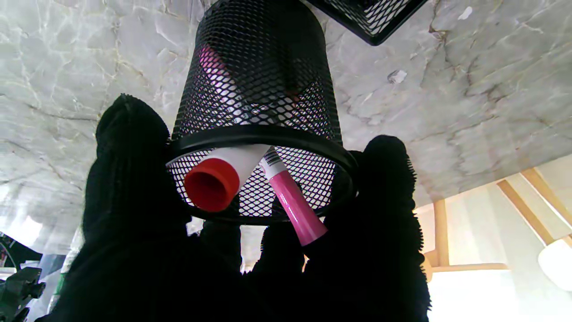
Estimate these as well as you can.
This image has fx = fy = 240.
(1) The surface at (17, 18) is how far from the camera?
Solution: 13.4 cm.
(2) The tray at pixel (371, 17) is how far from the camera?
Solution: 11.1 cm.
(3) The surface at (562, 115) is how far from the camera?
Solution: 21.3 cm.
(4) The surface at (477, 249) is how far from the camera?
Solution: 32.0 cm.
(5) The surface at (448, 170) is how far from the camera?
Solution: 30.2 cm.
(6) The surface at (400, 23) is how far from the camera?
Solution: 9.8 cm.
